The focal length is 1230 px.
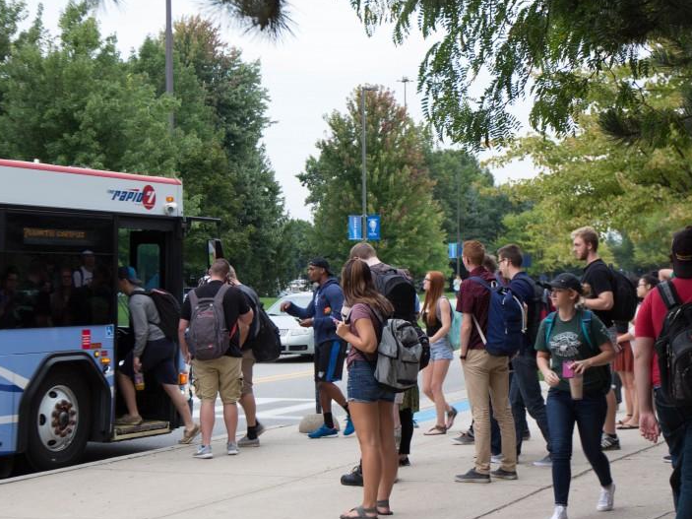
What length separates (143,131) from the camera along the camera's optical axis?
95.6 ft

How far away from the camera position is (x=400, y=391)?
8.04 m

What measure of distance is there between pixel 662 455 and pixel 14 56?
22.5 meters

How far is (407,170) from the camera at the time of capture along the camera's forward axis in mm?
56500

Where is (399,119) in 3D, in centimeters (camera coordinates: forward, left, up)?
(5630, -244, 641)

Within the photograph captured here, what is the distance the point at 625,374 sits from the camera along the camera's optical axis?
13.3m

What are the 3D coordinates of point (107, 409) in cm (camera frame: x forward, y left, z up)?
(1167, 225, -142)

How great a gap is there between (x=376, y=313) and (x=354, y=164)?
48278 millimetres

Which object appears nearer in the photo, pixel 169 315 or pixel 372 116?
pixel 169 315

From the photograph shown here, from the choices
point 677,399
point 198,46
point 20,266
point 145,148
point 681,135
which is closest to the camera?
point 677,399

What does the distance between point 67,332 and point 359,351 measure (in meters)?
4.03

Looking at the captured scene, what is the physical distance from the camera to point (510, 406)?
1000 centimetres

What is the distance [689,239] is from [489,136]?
4.83ft

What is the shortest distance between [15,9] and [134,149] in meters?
9.98

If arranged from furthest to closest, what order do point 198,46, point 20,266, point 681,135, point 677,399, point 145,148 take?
point 198,46, point 145,148, point 20,266, point 681,135, point 677,399

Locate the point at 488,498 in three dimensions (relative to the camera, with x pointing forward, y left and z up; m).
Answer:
(8.76, -1.03, -1.72)

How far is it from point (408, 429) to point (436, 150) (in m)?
3.35

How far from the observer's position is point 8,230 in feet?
34.7

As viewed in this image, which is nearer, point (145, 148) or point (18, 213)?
point (18, 213)

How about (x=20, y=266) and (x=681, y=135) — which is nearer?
(x=681, y=135)

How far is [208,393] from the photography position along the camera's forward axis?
446 inches

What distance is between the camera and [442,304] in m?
11.9

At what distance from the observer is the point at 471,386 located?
9287mm
